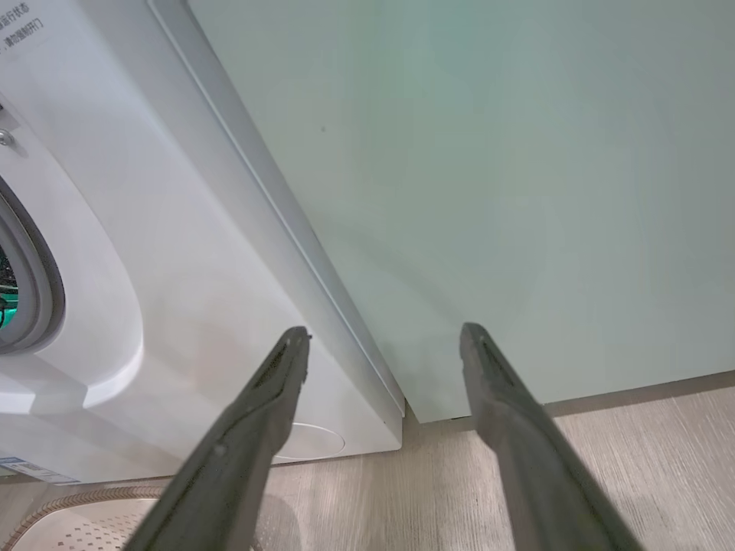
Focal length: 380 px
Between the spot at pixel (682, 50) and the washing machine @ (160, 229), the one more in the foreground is the spot at pixel (682, 50).
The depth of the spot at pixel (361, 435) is 42.3 cm.
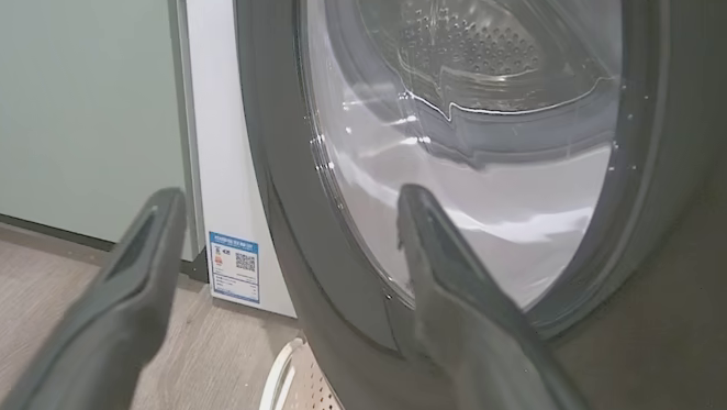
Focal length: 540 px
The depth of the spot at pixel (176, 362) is 70.6 cm.
